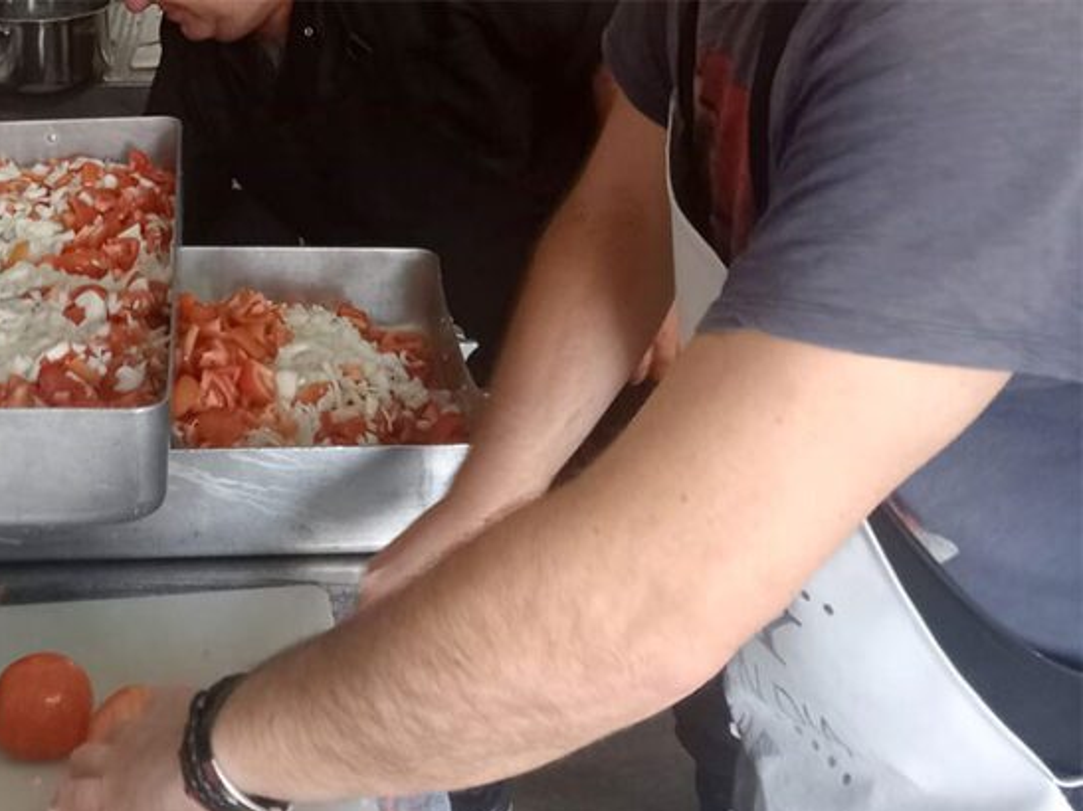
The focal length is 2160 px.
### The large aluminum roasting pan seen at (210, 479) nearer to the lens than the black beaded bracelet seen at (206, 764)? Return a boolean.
false

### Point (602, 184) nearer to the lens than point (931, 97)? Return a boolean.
false

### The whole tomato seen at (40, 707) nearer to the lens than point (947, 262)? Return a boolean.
false

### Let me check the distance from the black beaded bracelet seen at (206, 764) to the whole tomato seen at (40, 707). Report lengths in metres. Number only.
0.18

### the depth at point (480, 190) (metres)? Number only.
2.15

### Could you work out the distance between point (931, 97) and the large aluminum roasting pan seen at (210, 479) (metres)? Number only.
0.65

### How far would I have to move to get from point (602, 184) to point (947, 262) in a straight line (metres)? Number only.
0.54

